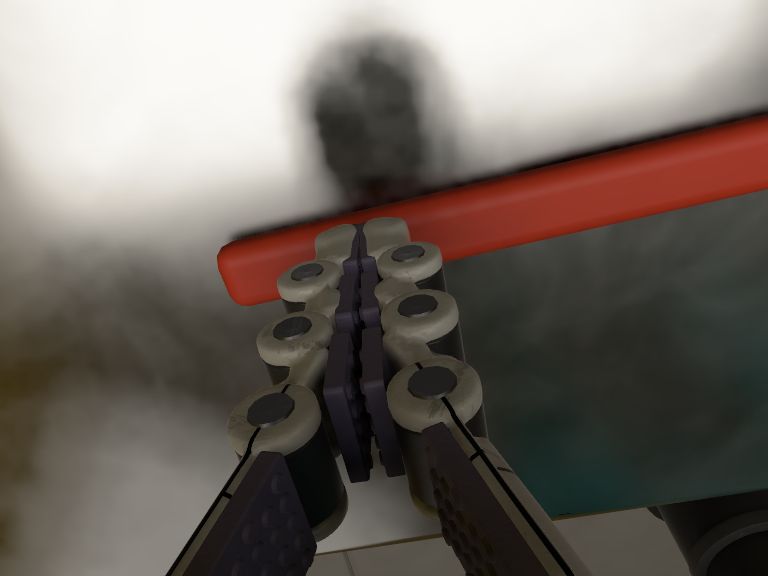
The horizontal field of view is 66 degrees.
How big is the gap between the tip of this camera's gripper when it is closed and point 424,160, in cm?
5.0

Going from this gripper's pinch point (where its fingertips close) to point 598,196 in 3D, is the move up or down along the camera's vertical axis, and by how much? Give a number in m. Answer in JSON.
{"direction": "up", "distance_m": 0.026}

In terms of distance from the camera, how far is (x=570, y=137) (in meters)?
0.17

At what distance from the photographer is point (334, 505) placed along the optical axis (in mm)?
98

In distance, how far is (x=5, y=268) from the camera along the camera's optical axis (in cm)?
19.2

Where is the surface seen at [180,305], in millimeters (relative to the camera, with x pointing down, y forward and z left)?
(6, 200, 70)

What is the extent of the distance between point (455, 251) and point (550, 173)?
3.6 centimetres

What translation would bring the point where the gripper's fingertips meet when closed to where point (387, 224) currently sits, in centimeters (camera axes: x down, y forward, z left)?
(-1.6, 0.1, -0.5)

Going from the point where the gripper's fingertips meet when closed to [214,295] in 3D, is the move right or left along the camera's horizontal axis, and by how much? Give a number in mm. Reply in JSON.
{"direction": "left", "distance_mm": 53}

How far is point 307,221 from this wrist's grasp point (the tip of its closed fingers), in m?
0.05

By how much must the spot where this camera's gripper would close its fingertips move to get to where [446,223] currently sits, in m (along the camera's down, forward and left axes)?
(-0.019, 0.024, -0.023)

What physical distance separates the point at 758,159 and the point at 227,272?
158 millimetres

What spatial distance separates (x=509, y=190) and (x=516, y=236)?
1.4cm

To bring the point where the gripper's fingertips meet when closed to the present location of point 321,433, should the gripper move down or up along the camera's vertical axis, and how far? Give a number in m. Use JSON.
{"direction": "down", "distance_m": 0.024}

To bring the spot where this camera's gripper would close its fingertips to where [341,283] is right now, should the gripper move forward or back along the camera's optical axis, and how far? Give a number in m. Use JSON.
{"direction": "back", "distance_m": 0.020}

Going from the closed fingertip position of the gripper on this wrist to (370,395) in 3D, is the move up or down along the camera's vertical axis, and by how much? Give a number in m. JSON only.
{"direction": "down", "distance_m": 0.018}

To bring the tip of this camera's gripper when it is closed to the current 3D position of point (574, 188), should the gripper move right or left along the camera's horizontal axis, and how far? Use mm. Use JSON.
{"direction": "right", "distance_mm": 59}

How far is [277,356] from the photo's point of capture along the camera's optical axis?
0.357ft

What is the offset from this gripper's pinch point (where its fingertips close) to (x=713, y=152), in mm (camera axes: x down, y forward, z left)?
(-38, 16, -97)

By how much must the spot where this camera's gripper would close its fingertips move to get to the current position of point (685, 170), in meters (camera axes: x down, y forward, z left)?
(-0.033, 0.018, -0.090)
